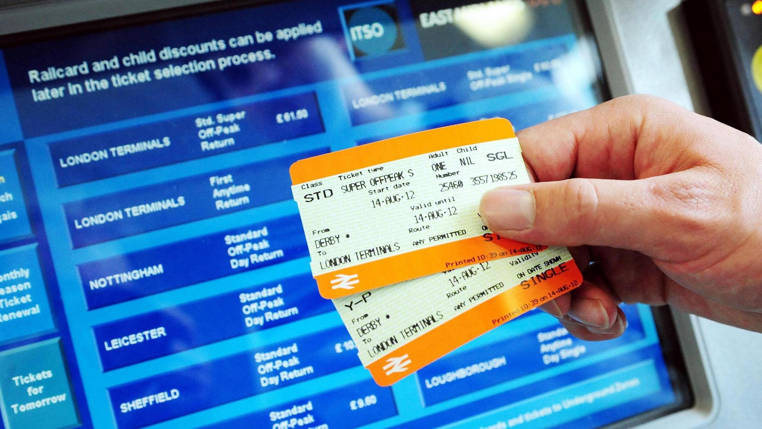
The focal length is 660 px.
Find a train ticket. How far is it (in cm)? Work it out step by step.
Position in the image: (405, 205)
Edges: (307, 239), (524, 166)
Span in the image = sqrt((524 - 307)^2 + (239 - 166)^2) = 229 px
True span ≈ 8.6 cm
Distance from the camera = focal length * true span / span in the image = 660 * 8.6 / 229 = 24.8 cm
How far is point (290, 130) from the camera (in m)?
0.324
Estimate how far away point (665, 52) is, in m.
0.350
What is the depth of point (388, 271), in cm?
24.4
